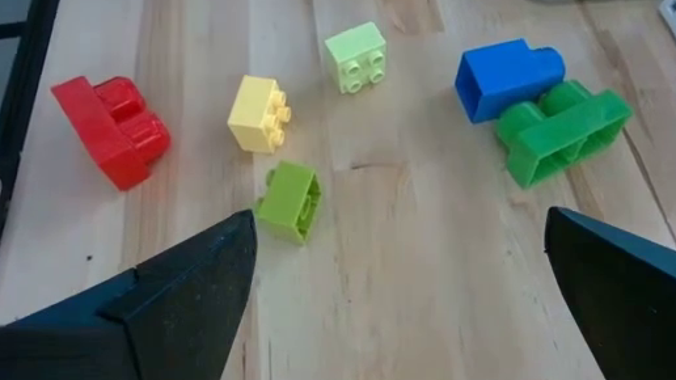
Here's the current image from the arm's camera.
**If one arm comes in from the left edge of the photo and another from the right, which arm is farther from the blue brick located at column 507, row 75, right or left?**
left

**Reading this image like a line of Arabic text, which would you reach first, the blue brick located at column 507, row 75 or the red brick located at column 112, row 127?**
the blue brick

